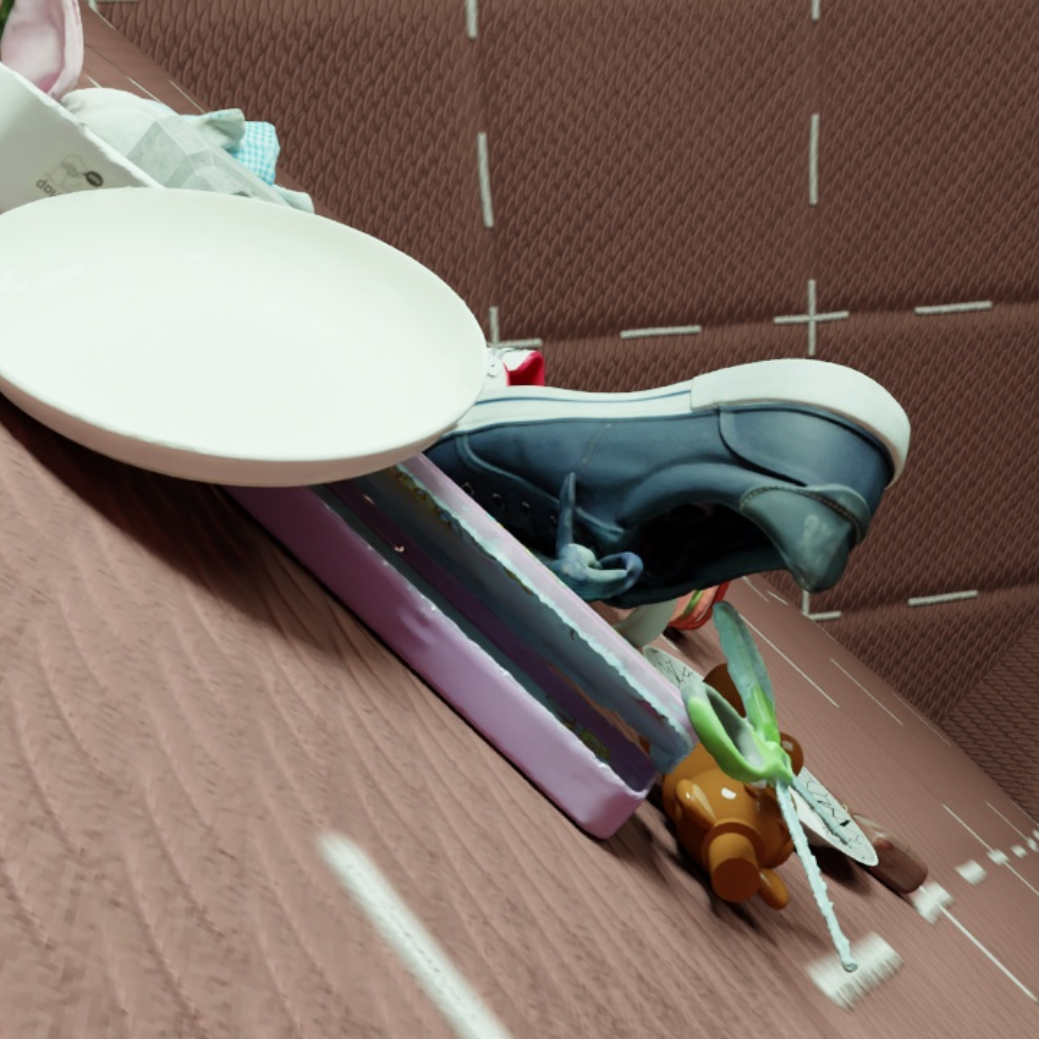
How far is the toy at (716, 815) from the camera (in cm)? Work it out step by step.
Opposite edges: (680, 760), (786, 905)
Actual size across the line of sight ~ 7.7 cm
Size in pixels = sqrt((786 - 680)**2 + (905 - 760)**2) = 180 px
Focal length ~ 1320 px
Depth = focal length * actual size / size in pixels = 1320 * 7.7 / 180 = 56.5 cm
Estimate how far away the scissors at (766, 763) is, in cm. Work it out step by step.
Opposite edges: (728, 604), (841, 965)
Actual size across the line of sight ~ 15.1 cm
Size in pixels = sqrt((841 - 728)**2 + (965 - 604)**2) = 378 px
Depth = focal length * actual size / size in pixels = 1320 * 15.1 / 378 = 52.7 cm
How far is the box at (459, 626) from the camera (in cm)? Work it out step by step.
Opposite edges: (240, 487), (610, 836)
Actual size across the line of sight ~ 20.2 cm
Size in pixels = sqrt((610 - 240)**2 + (836 - 487)**2) = 509 px
Depth = focal length * actual size / size in pixels = 1320 * 20.2 / 509 = 52.4 cm
